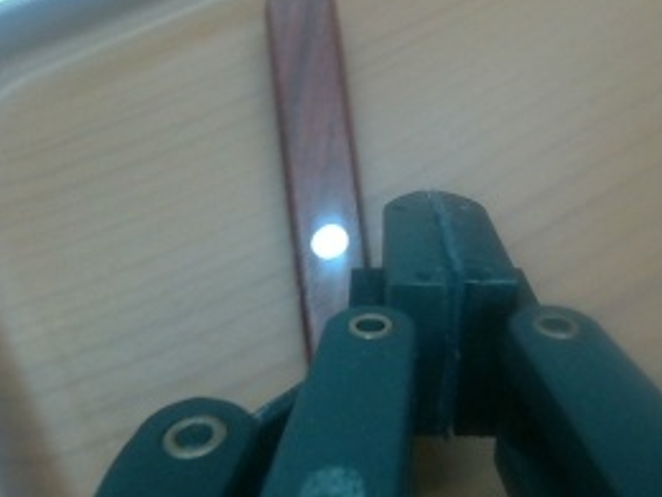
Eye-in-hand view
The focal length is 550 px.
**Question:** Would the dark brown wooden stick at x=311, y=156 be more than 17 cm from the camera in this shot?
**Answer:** no

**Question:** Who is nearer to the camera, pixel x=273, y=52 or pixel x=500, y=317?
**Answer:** pixel x=500, y=317

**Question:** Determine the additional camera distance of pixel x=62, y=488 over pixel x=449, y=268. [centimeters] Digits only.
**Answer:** 2.1

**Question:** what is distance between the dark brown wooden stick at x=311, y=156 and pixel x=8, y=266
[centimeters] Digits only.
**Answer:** 6.5

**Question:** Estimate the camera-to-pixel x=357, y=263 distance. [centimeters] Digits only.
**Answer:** 9.6

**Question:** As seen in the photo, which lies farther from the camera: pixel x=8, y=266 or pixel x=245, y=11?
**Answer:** pixel x=245, y=11

